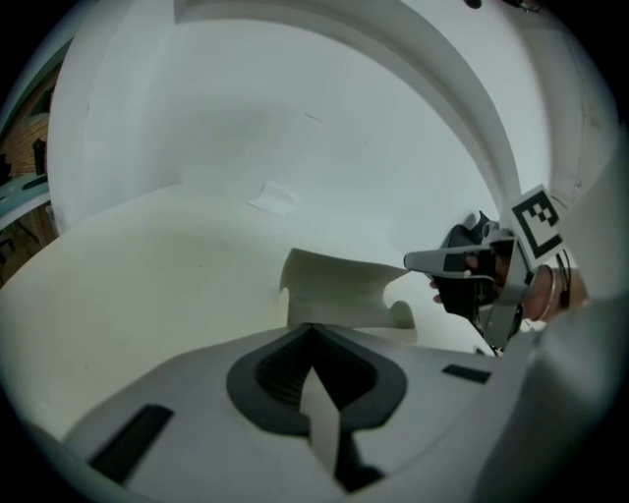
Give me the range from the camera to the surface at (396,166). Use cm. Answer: 43.9 cm.
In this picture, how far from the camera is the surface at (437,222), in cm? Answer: 60.2 cm.
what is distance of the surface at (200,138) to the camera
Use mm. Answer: 296 mm.
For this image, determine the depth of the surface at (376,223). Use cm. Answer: 54.7 cm.
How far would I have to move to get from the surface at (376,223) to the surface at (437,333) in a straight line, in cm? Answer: 43.3 cm.
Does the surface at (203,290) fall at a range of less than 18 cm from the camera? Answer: Yes.
